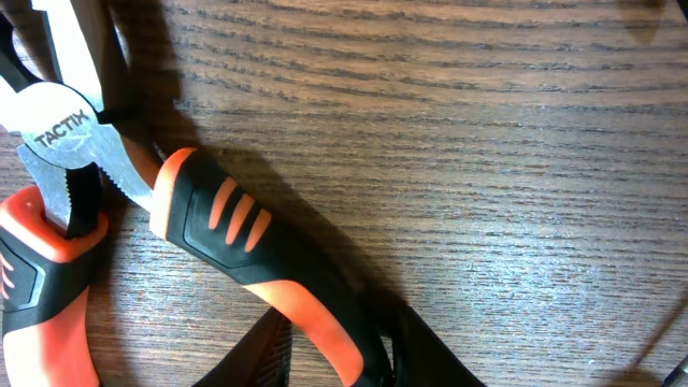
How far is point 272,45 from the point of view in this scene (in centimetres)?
7.1

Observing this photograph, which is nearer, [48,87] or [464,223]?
[48,87]

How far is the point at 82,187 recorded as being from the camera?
72 mm

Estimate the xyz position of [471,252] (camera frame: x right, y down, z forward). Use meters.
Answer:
(0.033, 0.015, 0.088)

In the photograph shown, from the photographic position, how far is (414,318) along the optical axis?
0.266 feet

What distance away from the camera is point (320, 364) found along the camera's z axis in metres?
0.103

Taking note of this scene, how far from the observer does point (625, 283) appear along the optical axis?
0.091 meters

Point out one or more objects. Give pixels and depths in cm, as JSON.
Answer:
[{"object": "pliers", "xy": [247, 242], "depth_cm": 7.2}]

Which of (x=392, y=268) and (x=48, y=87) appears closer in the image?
(x=48, y=87)

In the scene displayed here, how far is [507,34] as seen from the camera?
0.070 m

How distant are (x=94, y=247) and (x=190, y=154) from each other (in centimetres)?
3.3

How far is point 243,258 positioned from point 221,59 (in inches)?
1.63

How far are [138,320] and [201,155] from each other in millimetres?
56

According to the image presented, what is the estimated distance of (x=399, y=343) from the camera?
82mm

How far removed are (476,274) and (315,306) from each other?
4.3 cm

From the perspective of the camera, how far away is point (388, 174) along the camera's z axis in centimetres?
8.1

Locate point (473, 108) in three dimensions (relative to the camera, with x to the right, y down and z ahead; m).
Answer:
(0.029, -0.018, 0.075)
